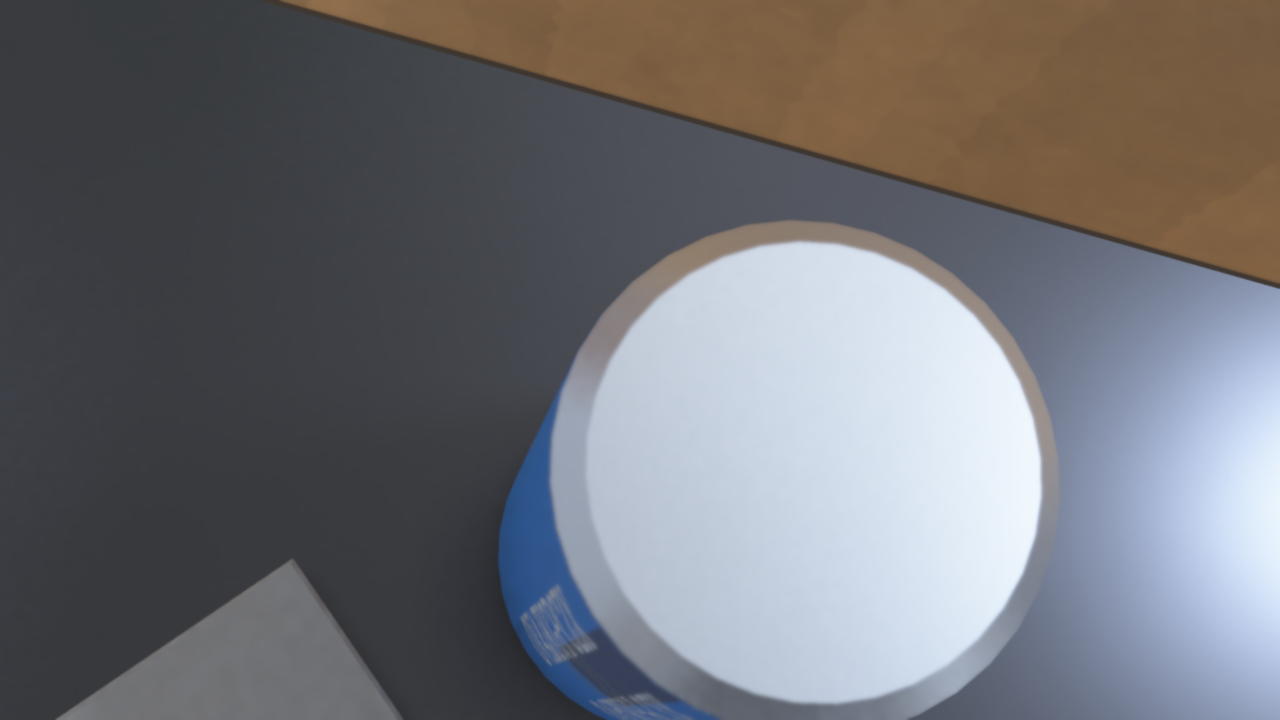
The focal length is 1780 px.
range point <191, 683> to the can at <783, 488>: 127 mm
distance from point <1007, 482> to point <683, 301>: 47 mm
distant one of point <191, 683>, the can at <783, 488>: point <191, 683>
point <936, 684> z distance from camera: 220 mm
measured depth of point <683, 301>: 223 mm
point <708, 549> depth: 218 mm
